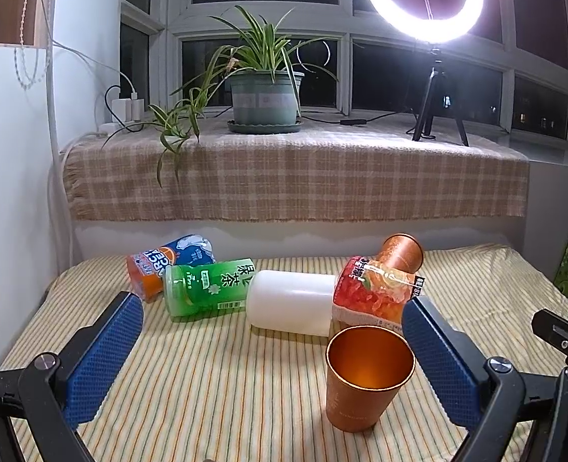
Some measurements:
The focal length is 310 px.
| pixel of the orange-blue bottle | (x=168, y=260) |
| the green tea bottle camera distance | 0.366 m |
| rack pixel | not in this picture |
